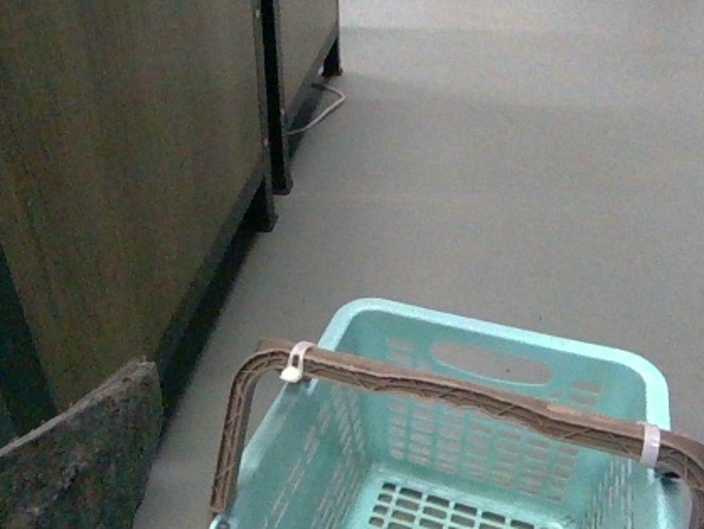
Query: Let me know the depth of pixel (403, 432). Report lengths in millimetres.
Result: ~649 mm.
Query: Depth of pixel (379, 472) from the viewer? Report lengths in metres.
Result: ~0.683 m.
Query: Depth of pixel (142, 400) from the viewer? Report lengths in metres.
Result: ~0.089 m.
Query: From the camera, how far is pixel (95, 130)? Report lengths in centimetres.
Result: ~52.1 cm.
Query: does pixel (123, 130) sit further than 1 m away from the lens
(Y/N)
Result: N.
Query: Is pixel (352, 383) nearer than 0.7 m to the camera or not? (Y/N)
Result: Y.
